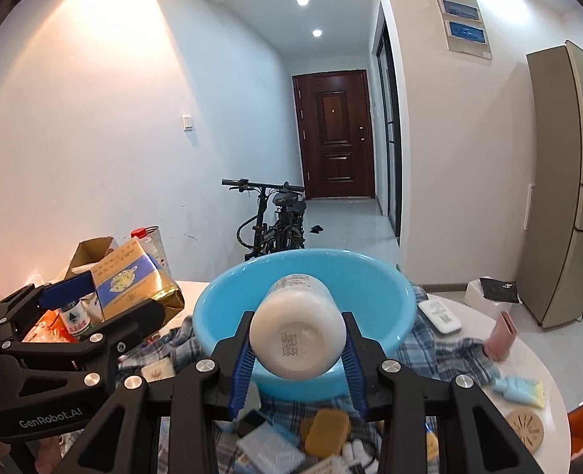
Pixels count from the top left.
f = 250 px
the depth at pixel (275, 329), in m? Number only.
0.08
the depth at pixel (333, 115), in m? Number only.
3.62
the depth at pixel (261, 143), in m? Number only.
2.42
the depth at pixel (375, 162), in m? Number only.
3.68
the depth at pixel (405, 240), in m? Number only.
1.57
